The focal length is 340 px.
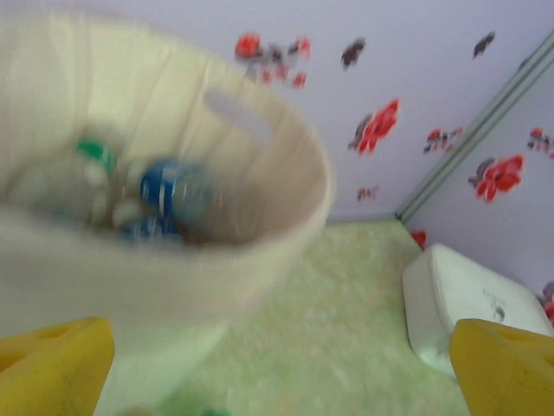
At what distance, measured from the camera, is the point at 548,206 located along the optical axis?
0.658m

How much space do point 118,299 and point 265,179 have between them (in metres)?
0.211

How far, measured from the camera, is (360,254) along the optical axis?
70.1cm

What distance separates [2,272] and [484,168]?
84.8 cm

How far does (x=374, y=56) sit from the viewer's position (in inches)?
20.06

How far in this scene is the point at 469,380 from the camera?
0.282 feet

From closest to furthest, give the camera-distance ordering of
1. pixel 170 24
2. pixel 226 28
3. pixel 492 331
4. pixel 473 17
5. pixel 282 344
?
1. pixel 492 331
2. pixel 170 24
3. pixel 226 28
4. pixel 282 344
5. pixel 473 17

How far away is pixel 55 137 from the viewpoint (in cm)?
32.1

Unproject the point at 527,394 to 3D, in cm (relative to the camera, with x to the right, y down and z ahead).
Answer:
(4.9, 3.7, 6.7)

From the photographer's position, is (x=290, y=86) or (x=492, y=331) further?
(x=290, y=86)

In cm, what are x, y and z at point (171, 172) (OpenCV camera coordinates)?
(-10.7, -3.5, 34.4)

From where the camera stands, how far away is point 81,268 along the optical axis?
14.0 cm

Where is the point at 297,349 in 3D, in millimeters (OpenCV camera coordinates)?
(29, 203, 484)

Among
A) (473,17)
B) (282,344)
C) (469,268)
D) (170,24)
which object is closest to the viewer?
(170,24)

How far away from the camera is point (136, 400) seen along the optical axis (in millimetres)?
303

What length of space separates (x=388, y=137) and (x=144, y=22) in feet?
1.557

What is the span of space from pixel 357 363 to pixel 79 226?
42.1 cm

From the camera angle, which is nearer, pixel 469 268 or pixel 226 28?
pixel 226 28

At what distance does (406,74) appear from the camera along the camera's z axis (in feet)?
1.839

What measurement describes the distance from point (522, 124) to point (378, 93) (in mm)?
356

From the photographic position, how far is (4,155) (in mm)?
277

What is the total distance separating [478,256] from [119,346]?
791 mm
